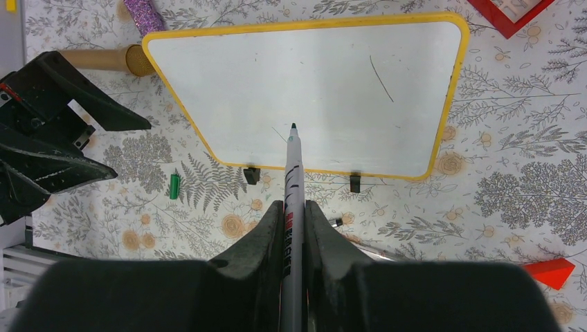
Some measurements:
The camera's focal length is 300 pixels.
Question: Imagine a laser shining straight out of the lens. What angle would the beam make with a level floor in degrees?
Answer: 72 deg

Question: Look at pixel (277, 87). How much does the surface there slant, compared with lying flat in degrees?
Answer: 50 deg

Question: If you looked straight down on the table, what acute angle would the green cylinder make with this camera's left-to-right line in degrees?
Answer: 86 deg

